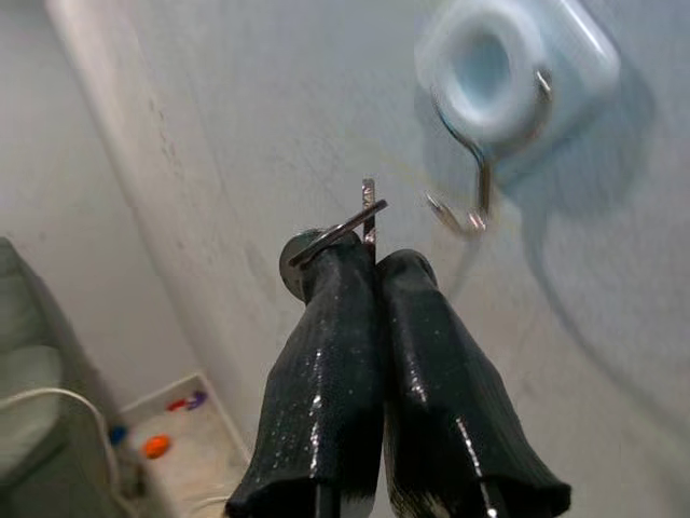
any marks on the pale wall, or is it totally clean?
faint dark smudges and specks
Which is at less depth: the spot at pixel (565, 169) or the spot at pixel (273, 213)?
the spot at pixel (565, 169)
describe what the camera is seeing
Two black gripper fingers hold a small metal item near a pale wall where a metal hook hangs from a white fixture, with a few colorful objects on the floor below.
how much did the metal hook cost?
can't tell from a photo
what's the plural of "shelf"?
The plural of "shelf" is "shelves".
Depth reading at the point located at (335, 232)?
10.3 cm
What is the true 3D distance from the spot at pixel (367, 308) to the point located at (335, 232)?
3.4 cm
